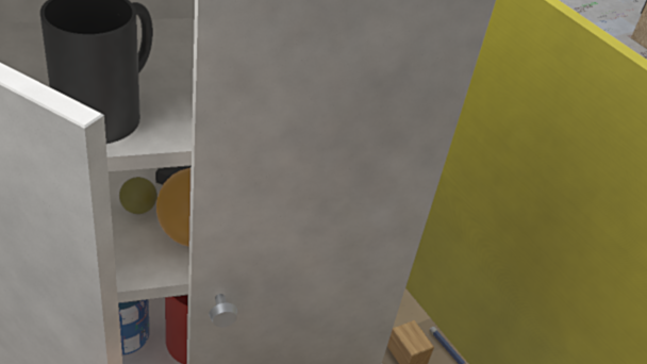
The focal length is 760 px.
depth to the ball at (137, 195) - 79 centimeters
the block at (410, 346) depth from viewpoint - 112 centimeters
the pencil at (449, 348) → the point at (292, 110) length - 67 centimeters
camera-to-pencil at (449, 348) distance - 117 centimeters
